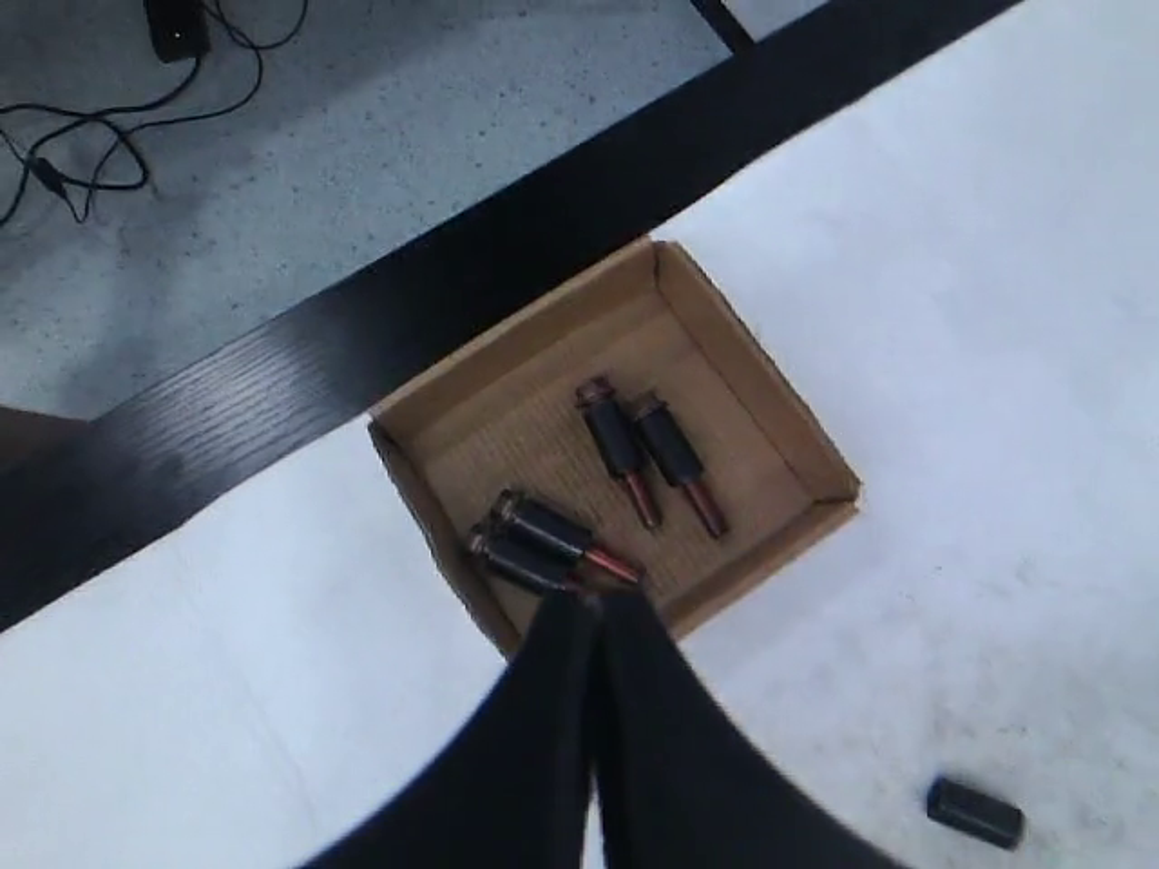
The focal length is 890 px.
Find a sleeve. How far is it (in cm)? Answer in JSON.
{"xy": [975, 811], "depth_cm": 36.6}
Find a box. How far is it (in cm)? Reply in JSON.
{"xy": [761, 404], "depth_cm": 40.8}
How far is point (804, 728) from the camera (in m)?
0.389
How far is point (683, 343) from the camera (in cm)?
43.2
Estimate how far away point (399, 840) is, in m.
0.062
